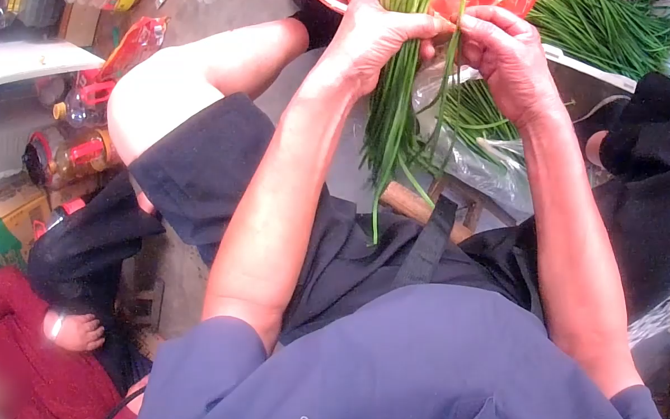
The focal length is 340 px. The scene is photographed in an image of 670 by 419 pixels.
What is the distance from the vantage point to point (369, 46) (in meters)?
0.256

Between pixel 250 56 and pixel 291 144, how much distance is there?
0.193 meters

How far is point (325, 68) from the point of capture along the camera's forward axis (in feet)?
0.864

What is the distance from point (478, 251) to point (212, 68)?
0.370m

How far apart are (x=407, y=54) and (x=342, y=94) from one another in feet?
0.280

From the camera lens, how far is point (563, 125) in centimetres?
25.4

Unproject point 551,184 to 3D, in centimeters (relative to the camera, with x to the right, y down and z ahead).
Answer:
(19.8, -2.1, 27.1)

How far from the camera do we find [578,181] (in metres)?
0.253

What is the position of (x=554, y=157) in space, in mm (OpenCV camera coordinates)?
(198, -46, 265)

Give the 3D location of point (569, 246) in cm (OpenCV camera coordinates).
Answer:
(21.0, 3.8, 25.8)

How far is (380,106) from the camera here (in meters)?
0.358

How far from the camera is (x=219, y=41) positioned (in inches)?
14.94

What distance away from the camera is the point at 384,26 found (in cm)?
25.1

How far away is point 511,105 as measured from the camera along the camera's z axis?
284 mm

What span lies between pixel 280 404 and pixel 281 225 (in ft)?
0.490

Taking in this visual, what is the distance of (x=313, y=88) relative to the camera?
26.8cm
